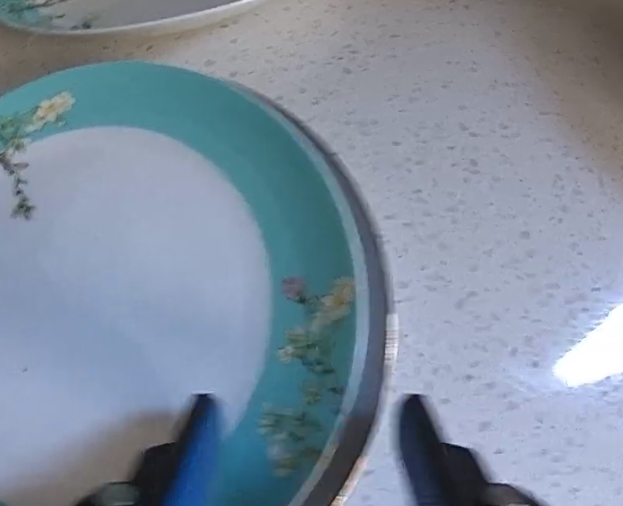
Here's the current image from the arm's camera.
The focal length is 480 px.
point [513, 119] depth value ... 20.9 centimetres
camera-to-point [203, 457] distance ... 9.0 centimetres
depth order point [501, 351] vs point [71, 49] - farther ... point [71, 49]
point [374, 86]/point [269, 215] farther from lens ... point [374, 86]
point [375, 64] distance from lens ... 21.5 centimetres
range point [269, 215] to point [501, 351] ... 9.9 centimetres
